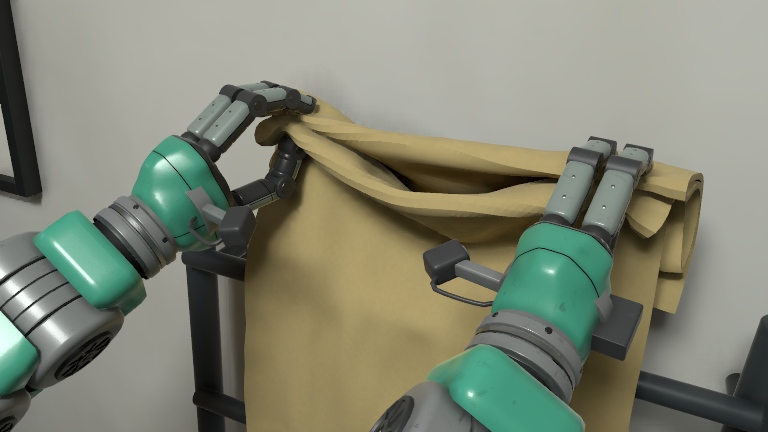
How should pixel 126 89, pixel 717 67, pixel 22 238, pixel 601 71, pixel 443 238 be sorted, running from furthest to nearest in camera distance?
pixel 126 89 → pixel 443 238 → pixel 601 71 → pixel 717 67 → pixel 22 238

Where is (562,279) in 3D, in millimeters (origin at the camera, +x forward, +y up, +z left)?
(323, -33, -93)

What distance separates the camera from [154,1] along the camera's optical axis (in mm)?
652

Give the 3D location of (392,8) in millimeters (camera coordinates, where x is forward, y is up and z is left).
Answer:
(553, 184, -8)

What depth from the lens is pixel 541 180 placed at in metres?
0.458

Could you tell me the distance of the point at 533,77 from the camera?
0.525 meters

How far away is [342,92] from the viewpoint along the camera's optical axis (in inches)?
23.68

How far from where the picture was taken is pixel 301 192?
1.836 ft

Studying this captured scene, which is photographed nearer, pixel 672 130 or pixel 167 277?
pixel 672 130

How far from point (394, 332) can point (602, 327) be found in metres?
0.238

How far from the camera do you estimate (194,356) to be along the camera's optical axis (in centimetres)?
69.4

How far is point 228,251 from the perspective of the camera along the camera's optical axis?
69.2cm

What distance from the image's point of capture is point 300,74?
61.3 centimetres

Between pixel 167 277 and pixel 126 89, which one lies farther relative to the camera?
pixel 167 277

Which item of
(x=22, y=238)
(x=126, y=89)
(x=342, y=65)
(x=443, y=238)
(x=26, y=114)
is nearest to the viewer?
(x=22, y=238)

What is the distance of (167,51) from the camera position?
2.192 feet

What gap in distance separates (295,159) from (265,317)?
16.6cm

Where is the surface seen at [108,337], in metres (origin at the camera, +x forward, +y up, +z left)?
(0.424, -0.083, 0.188)

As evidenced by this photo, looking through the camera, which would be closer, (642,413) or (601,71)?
(601,71)

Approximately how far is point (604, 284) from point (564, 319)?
3.3 cm

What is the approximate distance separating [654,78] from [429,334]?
275 mm

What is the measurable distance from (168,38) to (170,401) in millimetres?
506

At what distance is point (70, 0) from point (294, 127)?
373 millimetres
